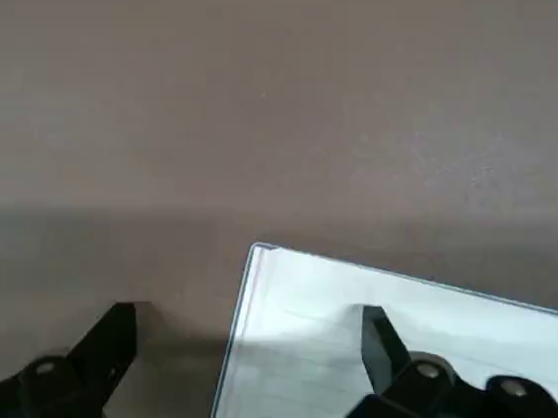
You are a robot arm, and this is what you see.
I want to know the distance between the gripper fingertips and the page at <309, 317>.
Answer:
2.7 centimeters
